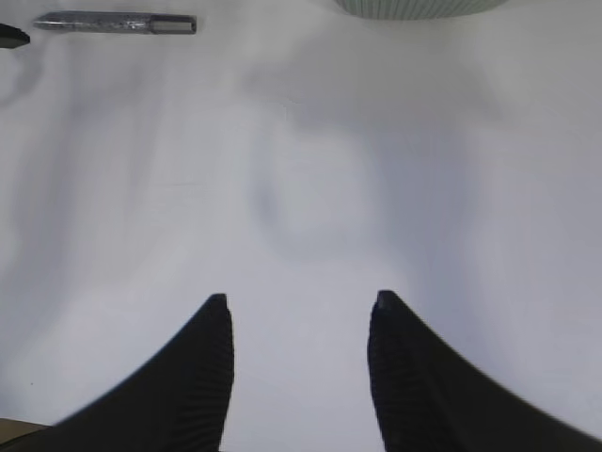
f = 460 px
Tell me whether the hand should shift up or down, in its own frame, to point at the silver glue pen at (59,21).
up
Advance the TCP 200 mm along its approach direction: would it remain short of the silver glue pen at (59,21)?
yes
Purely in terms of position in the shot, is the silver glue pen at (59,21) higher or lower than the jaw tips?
higher
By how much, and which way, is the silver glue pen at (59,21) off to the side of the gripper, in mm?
left 180 mm
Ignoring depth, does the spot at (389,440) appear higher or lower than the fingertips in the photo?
lower
